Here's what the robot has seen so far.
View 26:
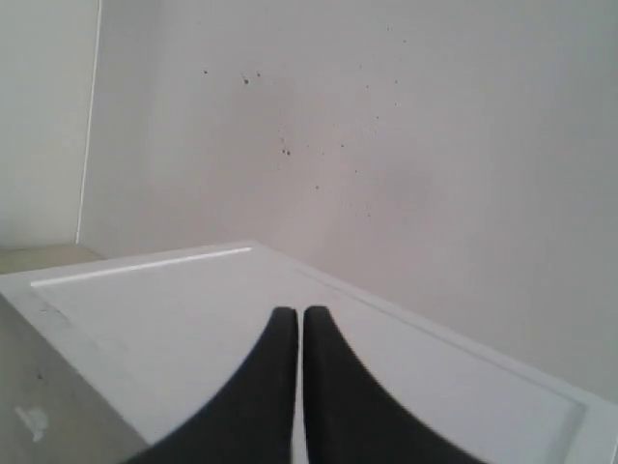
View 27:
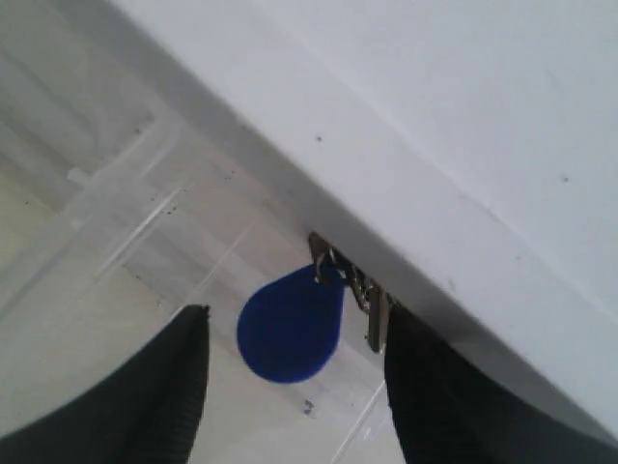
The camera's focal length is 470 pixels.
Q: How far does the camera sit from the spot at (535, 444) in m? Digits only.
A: 0.065
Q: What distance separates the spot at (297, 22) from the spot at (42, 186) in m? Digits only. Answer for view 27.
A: 0.245
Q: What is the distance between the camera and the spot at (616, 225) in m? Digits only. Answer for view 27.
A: 0.110
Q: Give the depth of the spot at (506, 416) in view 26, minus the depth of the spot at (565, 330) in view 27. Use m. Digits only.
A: 0.188
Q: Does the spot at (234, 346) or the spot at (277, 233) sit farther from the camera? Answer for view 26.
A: spot at (277, 233)
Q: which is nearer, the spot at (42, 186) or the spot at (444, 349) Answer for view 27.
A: spot at (444, 349)
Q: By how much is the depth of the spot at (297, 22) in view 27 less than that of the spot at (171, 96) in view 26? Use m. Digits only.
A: 0.752
